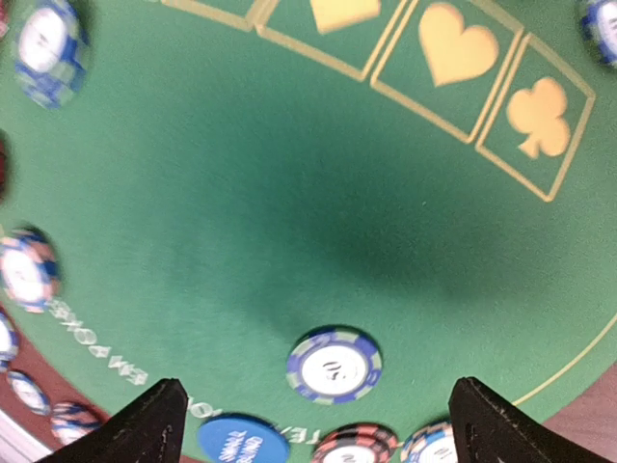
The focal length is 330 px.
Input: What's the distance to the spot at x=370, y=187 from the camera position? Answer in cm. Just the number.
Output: 11.3
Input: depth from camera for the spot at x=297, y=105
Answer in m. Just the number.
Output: 0.107
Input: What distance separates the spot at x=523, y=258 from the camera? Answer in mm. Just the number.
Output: 118
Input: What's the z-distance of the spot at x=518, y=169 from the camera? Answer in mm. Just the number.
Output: 109
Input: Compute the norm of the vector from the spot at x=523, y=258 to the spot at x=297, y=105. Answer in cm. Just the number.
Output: 11.0
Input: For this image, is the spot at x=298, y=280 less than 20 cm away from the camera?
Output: yes
